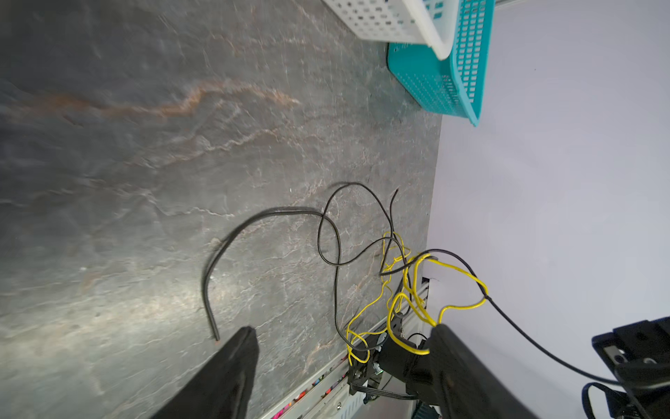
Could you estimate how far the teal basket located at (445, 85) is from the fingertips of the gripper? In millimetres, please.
About 363mm.
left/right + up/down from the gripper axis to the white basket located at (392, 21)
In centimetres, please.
5.4cm to the right; 13.5cm up.
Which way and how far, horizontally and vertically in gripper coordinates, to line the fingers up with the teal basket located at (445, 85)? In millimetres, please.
159mm to the right; 81mm up.
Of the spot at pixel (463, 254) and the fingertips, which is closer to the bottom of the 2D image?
The fingertips.
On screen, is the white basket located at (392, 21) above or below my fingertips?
Above.
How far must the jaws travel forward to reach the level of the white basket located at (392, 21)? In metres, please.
About 0.217m.
